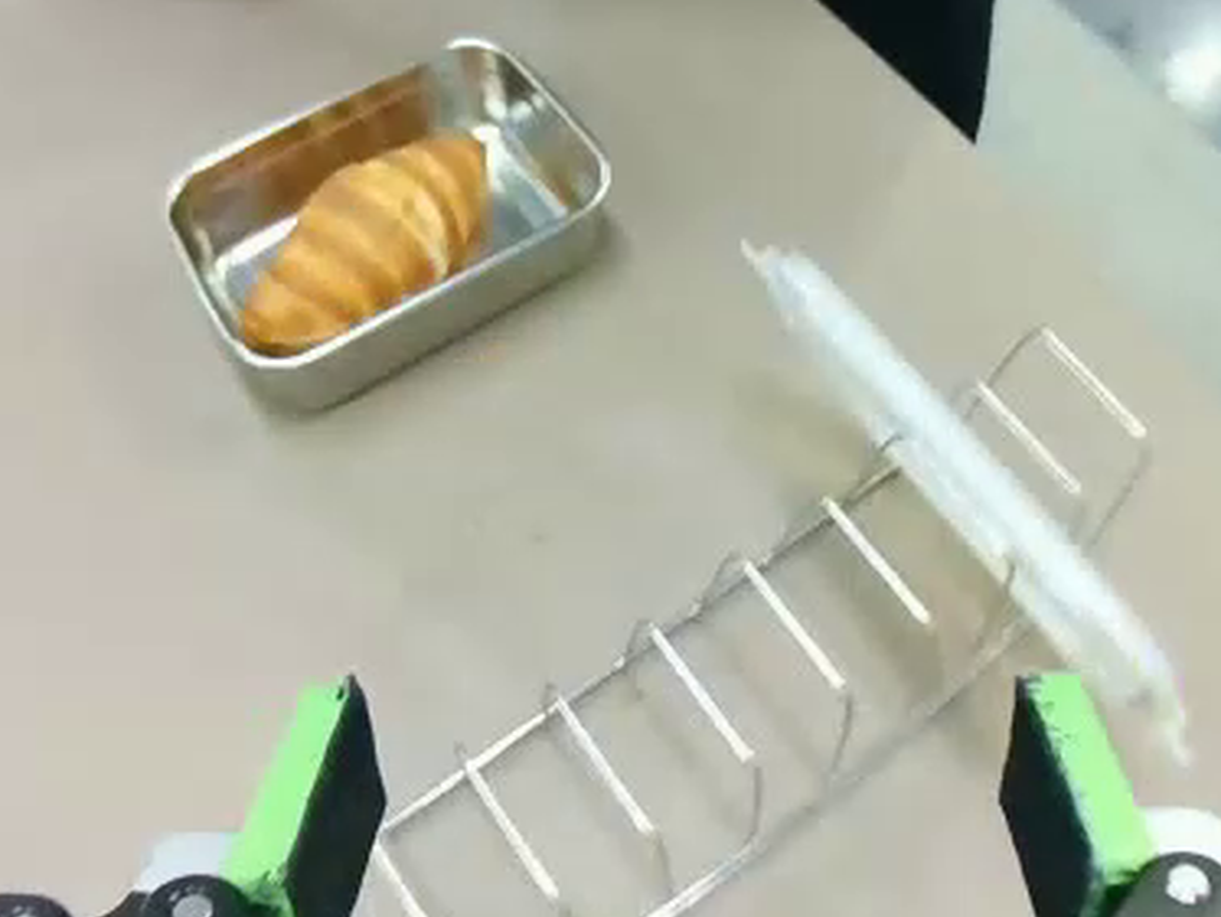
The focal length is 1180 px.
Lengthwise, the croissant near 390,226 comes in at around 13 cm.
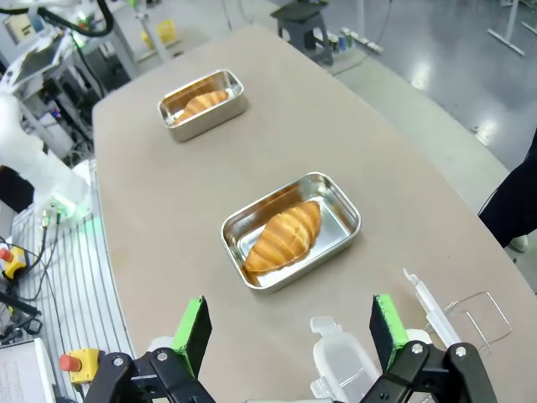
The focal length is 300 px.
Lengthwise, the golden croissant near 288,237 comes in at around 12 cm.
